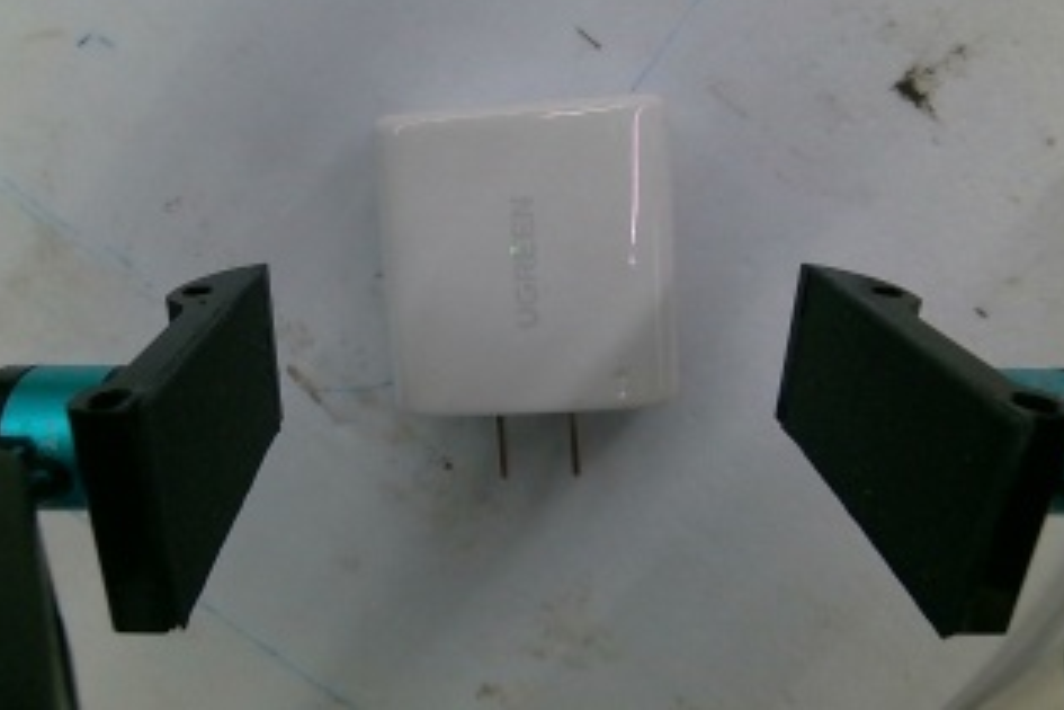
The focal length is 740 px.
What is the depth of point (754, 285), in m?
0.138
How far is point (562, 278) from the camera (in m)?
0.120
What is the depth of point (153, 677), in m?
0.165
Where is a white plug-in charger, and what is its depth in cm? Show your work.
Pixel: (528, 245)
Edges: (517, 108), (541, 411)
Size in the image = sqrt((541 - 517)^2 + (411 - 108)^2) = 304 px
True size ≈ 5.0 cm
Depth = focal length * true size / size in the image = 740 * 5.0 / 304 = 12.2 cm
